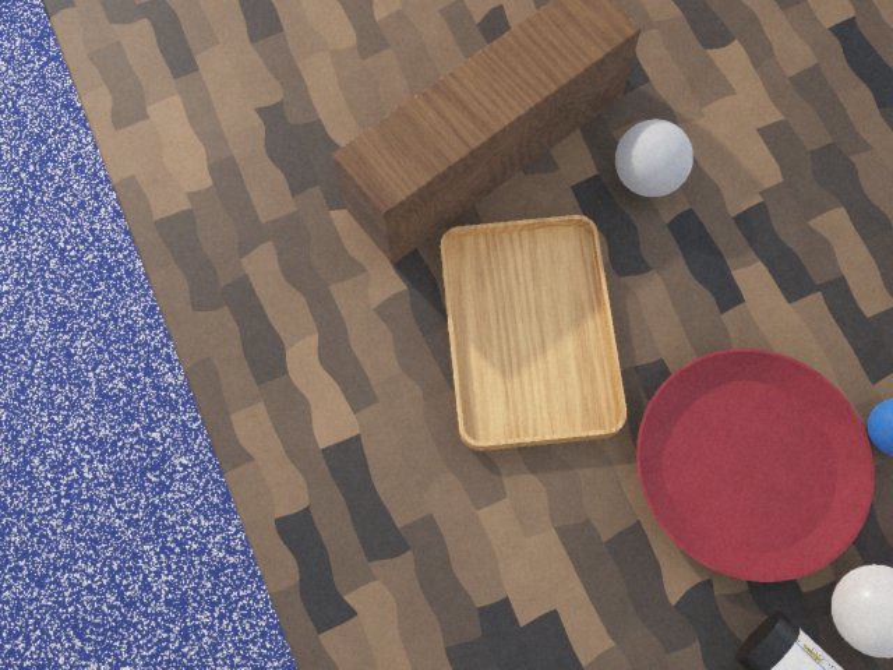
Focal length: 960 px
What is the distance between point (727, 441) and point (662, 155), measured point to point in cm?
20.7 cm
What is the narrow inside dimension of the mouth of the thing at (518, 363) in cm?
11.1 cm
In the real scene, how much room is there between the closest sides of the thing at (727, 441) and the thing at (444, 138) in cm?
19.5 cm
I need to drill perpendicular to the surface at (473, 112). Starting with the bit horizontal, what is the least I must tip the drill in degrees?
90°
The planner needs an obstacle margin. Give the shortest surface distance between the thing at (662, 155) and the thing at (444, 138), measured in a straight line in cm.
3.6 cm
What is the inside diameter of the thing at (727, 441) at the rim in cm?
15.6 cm
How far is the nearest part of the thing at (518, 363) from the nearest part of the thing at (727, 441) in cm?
1.1 cm
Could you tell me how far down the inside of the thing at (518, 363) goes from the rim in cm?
1.3 cm
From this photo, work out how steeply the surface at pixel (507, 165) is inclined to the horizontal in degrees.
90°
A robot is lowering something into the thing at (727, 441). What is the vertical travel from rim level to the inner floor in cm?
1.4 cm
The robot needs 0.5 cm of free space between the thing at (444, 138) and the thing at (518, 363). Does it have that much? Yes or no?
Yes
